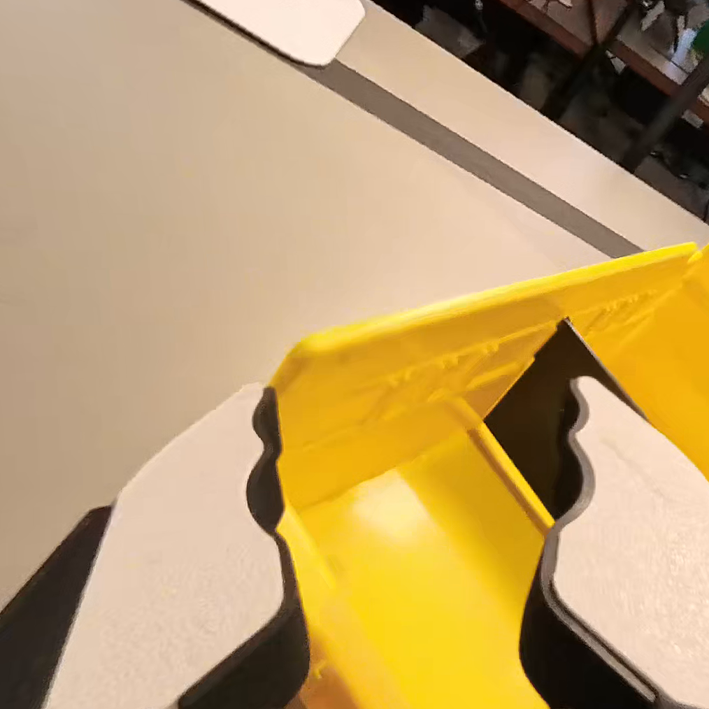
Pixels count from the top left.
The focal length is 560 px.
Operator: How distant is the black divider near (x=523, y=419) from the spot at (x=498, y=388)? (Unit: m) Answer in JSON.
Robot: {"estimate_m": 0.023}
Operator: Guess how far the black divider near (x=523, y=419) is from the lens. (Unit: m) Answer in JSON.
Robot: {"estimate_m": 0.254}
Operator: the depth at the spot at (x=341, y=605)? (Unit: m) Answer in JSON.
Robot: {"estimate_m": 0.143}
